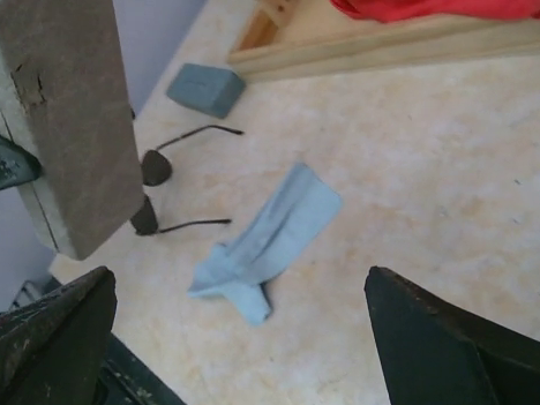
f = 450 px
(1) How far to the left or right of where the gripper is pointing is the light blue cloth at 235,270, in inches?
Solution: left: 0.7 in
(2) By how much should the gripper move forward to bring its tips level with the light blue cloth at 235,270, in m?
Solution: 0.193 m
